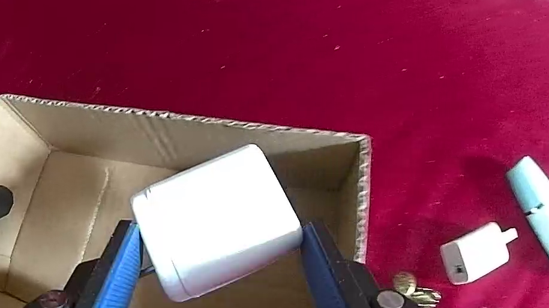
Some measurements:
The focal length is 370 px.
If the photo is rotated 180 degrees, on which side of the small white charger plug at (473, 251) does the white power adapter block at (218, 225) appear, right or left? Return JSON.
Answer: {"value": "right"}
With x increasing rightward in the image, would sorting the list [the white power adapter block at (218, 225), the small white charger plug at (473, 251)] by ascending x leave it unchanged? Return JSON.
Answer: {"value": "yes"}
